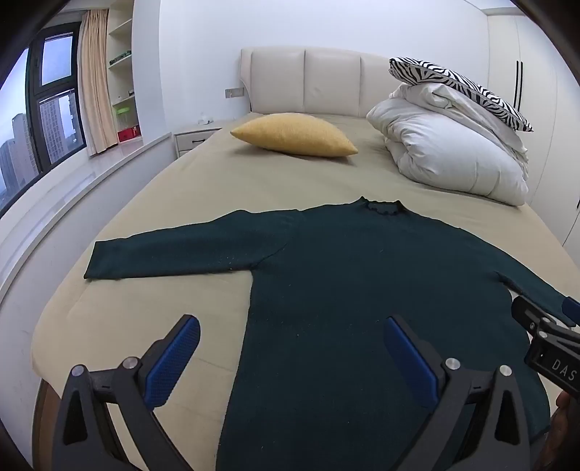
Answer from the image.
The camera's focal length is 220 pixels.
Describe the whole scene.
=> A dark long-sleeved garment is spread out on a large beige bed with a padded headboard. A yellow cushion, a folded white duvet and a zebra-print pillow lie near the head of the bed. There is a window with a curtain on the left, white cabinets on the right, and black gripper parts in the foreground.
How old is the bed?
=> I can't tell the bed's age from a photo.
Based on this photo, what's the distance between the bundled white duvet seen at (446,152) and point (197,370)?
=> Looks like 29.6 in.
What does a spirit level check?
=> Whether a surface is level or plumb
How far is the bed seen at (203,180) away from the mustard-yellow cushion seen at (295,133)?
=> 12.8 in
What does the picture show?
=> It shows a dark long-sleeved top laid flat on a beige bed in a bedroom, with black gripper parts in front.
